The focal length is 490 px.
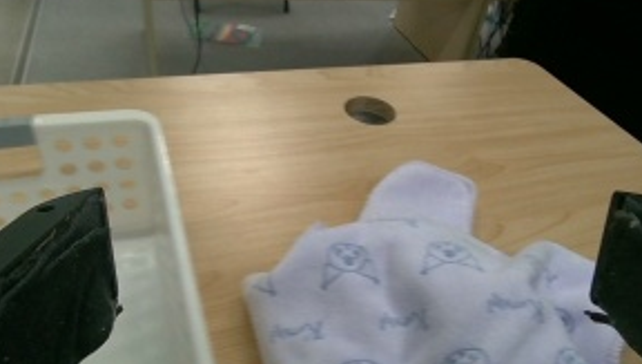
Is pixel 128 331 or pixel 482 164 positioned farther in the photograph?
pixel 482 164

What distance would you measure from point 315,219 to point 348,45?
1.934m

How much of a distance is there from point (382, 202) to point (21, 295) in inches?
11.52

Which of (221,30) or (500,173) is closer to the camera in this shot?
(500,173)

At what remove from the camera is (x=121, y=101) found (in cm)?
42.3

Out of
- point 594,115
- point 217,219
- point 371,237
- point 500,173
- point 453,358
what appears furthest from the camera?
point 594,115

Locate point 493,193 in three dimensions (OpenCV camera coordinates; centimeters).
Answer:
(13.9, 0.9, 39.6)

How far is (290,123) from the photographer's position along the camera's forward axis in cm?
43.3

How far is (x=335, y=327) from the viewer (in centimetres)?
25.5

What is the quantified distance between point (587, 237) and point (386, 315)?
0.200m

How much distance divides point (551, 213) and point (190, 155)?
0.288 metres

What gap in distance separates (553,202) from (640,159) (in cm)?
14.0

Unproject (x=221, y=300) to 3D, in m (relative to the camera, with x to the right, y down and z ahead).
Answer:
(-0.059, 0.070, 0.280)

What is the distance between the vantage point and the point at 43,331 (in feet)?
0.214

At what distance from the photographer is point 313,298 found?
0.263m

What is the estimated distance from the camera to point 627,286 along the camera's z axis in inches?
3.30

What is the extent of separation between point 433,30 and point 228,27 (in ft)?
2.913

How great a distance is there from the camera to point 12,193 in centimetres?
26.4

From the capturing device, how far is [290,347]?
24.4 cm

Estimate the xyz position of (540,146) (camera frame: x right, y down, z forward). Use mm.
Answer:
(205, -33, 461)

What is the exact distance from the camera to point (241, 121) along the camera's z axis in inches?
16.73

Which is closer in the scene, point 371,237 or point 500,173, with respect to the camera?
point 371,237

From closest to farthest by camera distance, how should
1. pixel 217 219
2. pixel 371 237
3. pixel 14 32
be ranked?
pixel 371 237 < pixel 217 219 < pixel 14 32
